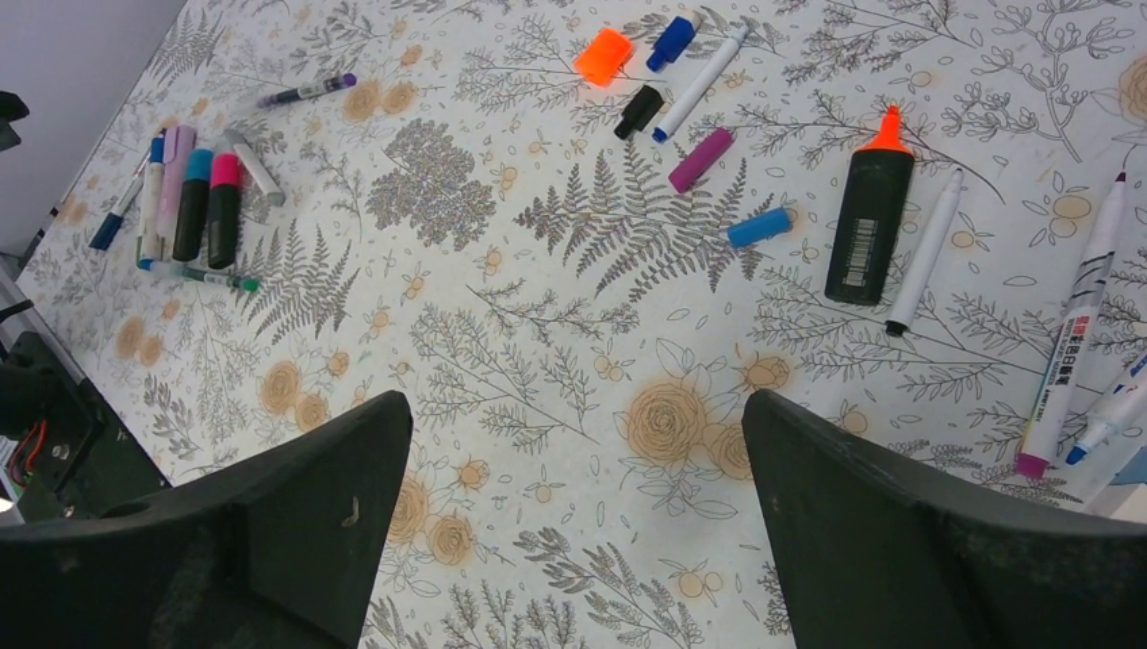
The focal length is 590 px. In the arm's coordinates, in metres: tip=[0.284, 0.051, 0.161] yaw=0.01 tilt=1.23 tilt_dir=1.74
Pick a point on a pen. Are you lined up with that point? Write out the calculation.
Pen: at (913, 284)
Where the gripper would land, going straight down: (711, 460)
Error right in the image ≈ 0.100 m
Error up in the image ≈ 0.071 m
Image right, in the arm's axes = (cos(yaw), sin(yaw)) = (cos(0.01), sin(0.01)) = (1.000, 0.010)
Image up, in the arm's axes = (-sin(yaw), cos(yaw)) = (-0.010, 1.000)
Move = error right * image right + error up * image up = 0.100 * (1.000, 0.010) + 0.071 * (-0.010, 1.000) = (0.099, 0.072) m
Target = tip + move = (0.284, 0.051) + (0.099, 0.072) = (0.383, 0.123) m
Distance to move = sqrt(0.099^2 + 0.072^2) = 0.122 m
Lined up (within 0.02 m)? 0.122 >= 0.02, so no
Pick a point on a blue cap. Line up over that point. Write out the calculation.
Blue cap: at (770, 223)
Where the gripper would land, going straight down: (711, 460)
Error right in the image ≈ 0.041 m
Error up in the image ≈ 0.115 m
Image right, in the arm's axes = (cos(yaw), sin(yaw)) = (cos(0.01), sin(0.01)) = (1.000, 0.010)
Image up, in the arm's axes = (-sin(yaw), cos(yaw)) = (-0.010, 1.000)
Move = error right * image right + error up * image up = 0.041 * (1.000, 0.010) + 0.115 * (-0.010, 1.000) = (0.040, 0.115) m
Target = tip + move = (0.284, 0.051) + (0.040, 0.115) = (0.324, 0.166) m
Distance to move = sqrt(0.040^2 + 0.115^2) = 0.122 m
Lined up already (within 0.02 m)? 0.122 >= 0.02, so no
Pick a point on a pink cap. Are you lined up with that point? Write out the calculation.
Pink cap: at (714, 145)
Where the gripper would land, going straight down: (711, 460)
Error right in the image ≈ 0.018 m
Error up in the image ≈ 0.169 m
Image right, in the arm's axes = (cos(yaw), sin(yaw)) = (cos(0.01), sin(0.01)) = (1.000, 0.010)
Image up, in the arm's axes = (-sin(yaw), cos(yaw)) = (-0.010, 1.000)
Move = error right * image right + error up * image up = 0.018 * (1.000, 0.010) + 0.169 * (-0.010, 1.000) = (0.016, 0.169) m
Target = tip + move = (0.284, 0.051) + (0.016, 0.169) = (0.300, 0.220) m
Distance to move = sqrt(0.016^2 + 0.169^2) = 0.170 m
Lined up (within 0.02 m)? 0.170 >= 0.02, so no
